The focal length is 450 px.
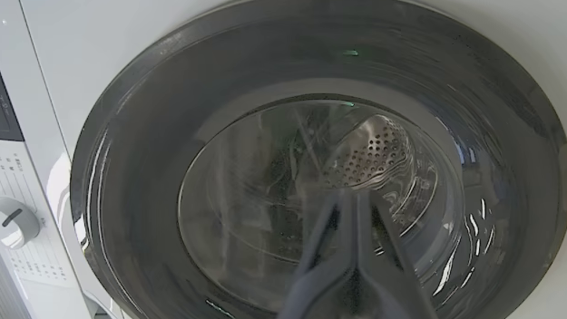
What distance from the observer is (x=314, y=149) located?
0.471m

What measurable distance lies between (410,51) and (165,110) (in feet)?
0.643

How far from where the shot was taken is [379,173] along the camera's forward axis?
482 mm

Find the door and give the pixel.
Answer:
[142, 120]

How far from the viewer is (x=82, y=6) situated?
0.354 m

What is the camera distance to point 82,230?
0.433 m

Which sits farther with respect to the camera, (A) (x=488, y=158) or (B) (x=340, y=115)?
(B) (x=340, y=115)

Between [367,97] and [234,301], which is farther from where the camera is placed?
[234,301]

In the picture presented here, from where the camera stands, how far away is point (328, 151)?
1.556ft

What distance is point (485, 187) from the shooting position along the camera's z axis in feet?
1.276

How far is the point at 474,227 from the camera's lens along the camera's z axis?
42.7cm

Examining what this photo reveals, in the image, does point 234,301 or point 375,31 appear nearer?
point 375,31

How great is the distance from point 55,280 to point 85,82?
0.257m

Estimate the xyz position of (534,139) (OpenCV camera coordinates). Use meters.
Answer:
(0.204, -0.016, 0.342)

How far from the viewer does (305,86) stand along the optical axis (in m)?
0.363

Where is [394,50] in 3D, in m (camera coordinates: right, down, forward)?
(0.081, -0.080, 0.317)

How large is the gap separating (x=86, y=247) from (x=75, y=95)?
14.3 centimetres

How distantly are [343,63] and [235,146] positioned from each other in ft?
0.480
